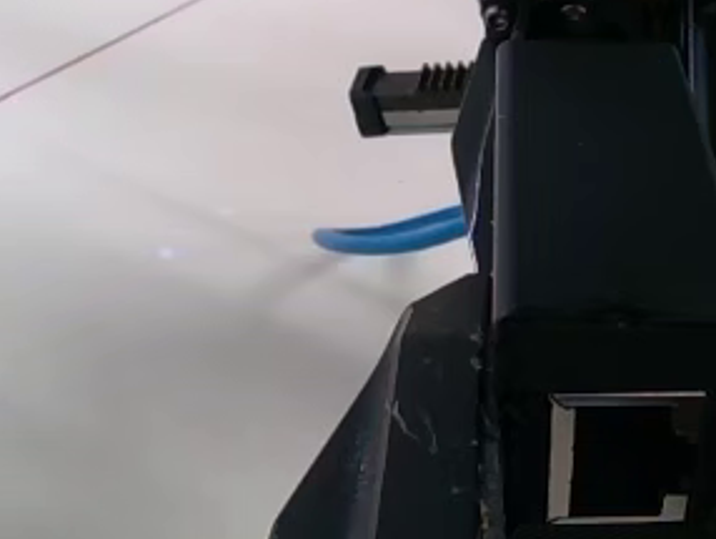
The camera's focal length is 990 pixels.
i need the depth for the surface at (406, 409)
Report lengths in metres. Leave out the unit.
0.070

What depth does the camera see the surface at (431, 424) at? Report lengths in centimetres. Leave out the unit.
6.8

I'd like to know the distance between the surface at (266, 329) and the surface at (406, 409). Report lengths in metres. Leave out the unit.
0.241

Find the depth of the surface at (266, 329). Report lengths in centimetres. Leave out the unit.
30.8

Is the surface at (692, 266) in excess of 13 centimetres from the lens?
No.

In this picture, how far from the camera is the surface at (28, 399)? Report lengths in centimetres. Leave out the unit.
26.6

